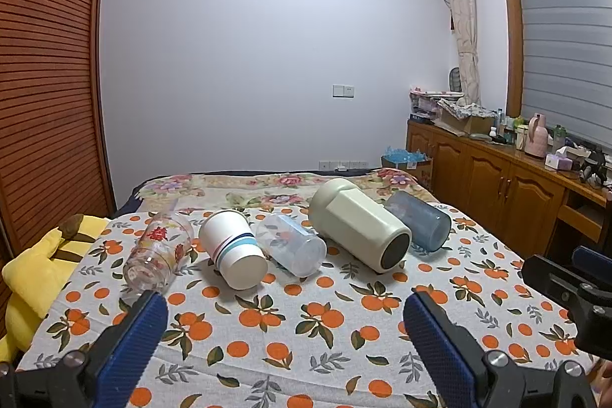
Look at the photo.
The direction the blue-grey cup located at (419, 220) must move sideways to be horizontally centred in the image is left.
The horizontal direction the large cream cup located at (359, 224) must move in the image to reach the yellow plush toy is left.
